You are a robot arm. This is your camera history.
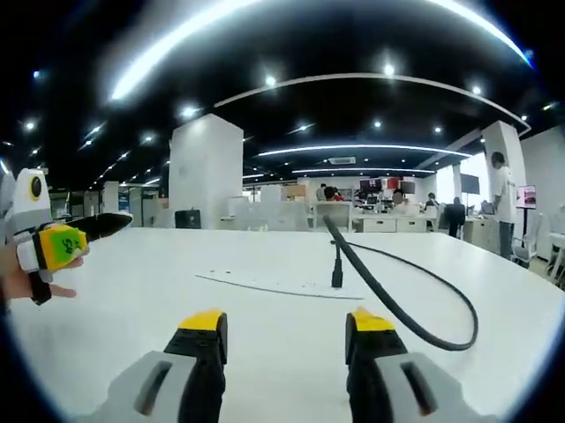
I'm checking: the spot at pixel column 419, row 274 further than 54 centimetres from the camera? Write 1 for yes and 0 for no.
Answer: 0
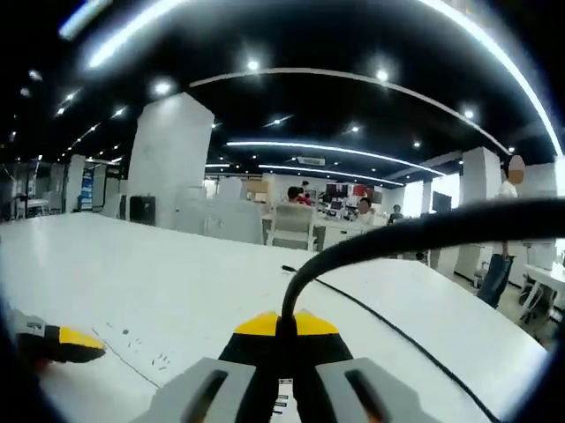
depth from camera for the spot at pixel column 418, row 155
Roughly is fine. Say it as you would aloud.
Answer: Four hundred nine centimetres
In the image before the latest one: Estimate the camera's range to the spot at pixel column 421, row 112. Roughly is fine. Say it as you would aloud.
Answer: Two hundred fifty-seven centimetres
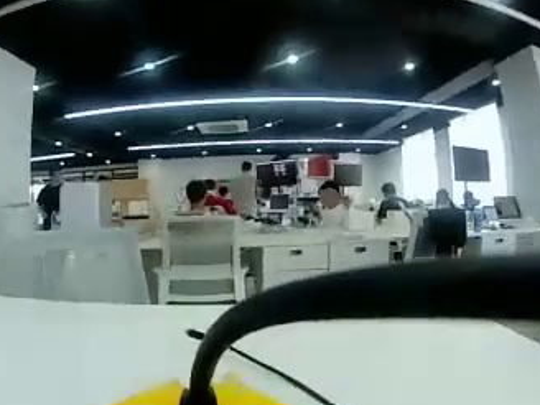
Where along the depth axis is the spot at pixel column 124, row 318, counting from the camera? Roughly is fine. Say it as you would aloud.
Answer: Sixty centimetres
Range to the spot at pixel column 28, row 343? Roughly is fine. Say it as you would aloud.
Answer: Forty-three centimetres
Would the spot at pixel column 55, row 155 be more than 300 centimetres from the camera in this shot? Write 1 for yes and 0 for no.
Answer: 1
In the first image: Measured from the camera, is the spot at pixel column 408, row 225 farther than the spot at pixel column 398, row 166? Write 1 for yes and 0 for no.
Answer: 0
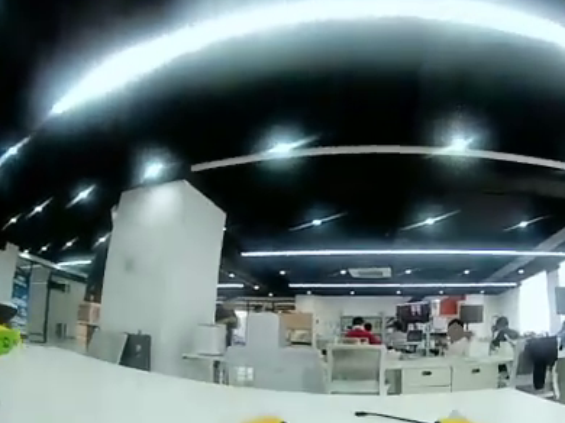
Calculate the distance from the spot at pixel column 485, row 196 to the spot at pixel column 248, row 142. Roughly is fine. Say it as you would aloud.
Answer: Three hundred twelve centimetres
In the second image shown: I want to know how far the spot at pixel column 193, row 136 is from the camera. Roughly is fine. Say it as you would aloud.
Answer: Two hundred fifty-four centimetres
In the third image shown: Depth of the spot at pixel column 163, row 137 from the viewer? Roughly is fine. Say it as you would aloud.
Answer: Four hundred ninety-four centimetres
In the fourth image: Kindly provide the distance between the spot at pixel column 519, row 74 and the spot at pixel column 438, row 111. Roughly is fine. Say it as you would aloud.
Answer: Eighty-six centimetres
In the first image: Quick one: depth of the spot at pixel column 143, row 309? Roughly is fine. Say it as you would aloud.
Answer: Eighteen centimetres
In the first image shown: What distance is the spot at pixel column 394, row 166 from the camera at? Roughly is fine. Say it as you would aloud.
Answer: Four hundred ninety-two centimetres
